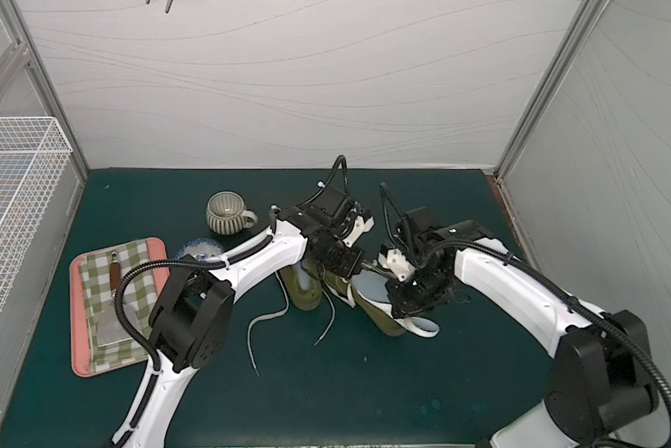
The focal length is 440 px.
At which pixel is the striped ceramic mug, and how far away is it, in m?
(226, 212), 1.142 m
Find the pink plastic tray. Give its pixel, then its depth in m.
(156, 249), 1.063 m
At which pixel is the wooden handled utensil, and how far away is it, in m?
(115, 272), 1.007 m
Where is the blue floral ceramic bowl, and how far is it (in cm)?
(197, 247), 103.1 cm
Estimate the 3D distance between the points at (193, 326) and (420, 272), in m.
0.382
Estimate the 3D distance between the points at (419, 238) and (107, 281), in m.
0.686
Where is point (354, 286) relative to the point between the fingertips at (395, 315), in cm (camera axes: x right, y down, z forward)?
-7.3, -4.9, 4.9
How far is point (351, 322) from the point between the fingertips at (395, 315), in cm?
11.0
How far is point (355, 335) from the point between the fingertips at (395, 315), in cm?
11.3
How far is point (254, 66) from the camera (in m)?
1.001
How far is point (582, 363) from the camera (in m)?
0.441
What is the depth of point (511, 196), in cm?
125.6
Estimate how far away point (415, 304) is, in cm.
76.3
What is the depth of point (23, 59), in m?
0.931
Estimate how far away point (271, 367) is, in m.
0.897
